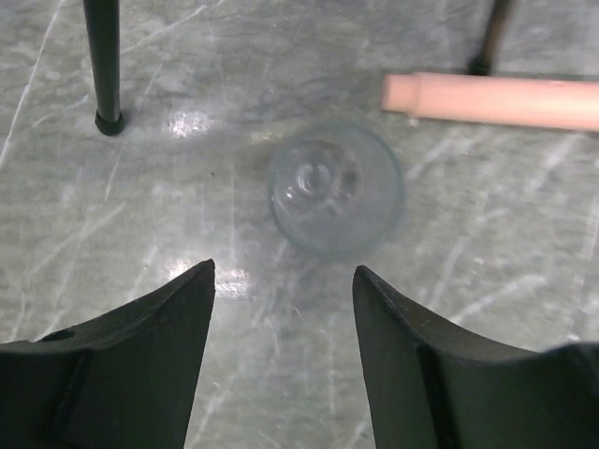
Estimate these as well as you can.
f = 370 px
how far apart the surface at (569, 207) and the surface at (503, 245)
Answer in inches. Number only.
2.6

how far apart the surface at (110, 111) and the surface at (399, 230)
Answer in inches. Number only.
9.0

how far apart the surface at (166, 299) and the surface at (24, 262)
Answer in inches. Number only.
10.0

What's the range from the camera to the surface at (24, 262)? Answer in inches. Number only.
11.1

depth from camera for the surface at (97, 429)
Answer in inches. Number only.
2.7

i need the depth for the surface at (399, 230)
Answer in inches. Number only.
12.0

What is the distance between the camera and the surface at (166, 299)? Answer in inches. Number only.
3.9

Distance of the surface at (110, 111) from camera < 6 inches? Return a boolean.
false

